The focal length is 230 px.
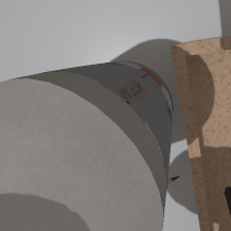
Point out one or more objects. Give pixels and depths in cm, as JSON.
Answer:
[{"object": "bottle", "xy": [42, 193], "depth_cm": 3.8}]

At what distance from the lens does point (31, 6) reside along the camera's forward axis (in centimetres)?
16.6

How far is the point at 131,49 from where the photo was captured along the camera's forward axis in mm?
155

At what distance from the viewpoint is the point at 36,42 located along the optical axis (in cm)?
17.2

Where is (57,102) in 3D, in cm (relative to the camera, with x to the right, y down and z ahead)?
(-1.2, -0.3, 4.8)

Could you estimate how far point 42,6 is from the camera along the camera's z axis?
0.16m

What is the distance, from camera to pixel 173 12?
141mm

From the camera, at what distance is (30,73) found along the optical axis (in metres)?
0.18

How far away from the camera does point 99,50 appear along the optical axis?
0.528ft

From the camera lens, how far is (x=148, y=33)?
0.15 m

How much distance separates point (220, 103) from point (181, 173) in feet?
0.20

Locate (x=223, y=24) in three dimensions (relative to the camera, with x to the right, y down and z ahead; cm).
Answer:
(6.9, -6.1, 13.4)
